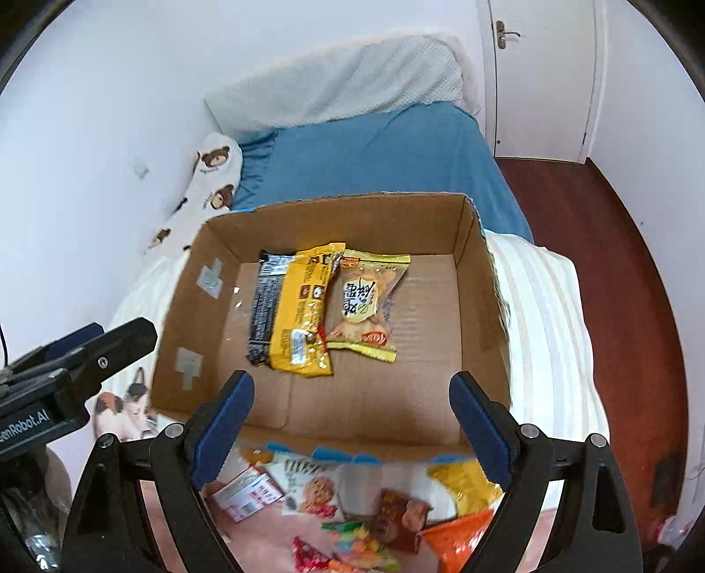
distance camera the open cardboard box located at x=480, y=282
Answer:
0.255 meters
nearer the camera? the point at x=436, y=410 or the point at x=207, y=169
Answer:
The point at x=436, y=410
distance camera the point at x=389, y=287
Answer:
0.322 meters
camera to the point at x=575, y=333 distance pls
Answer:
0.276 meters
